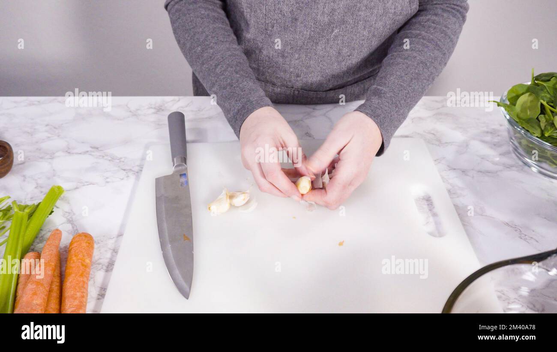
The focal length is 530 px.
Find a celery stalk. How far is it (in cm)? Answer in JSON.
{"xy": [40, 216], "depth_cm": 81.7}
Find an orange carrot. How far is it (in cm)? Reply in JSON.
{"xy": [42, 281], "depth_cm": 72.4}
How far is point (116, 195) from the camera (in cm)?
89.0
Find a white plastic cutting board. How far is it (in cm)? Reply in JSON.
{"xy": [299, 244], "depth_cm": 81.6}
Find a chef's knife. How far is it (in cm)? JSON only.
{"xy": [176, 210], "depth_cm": 84.7}
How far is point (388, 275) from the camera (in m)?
0.781
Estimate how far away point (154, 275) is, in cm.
77.3
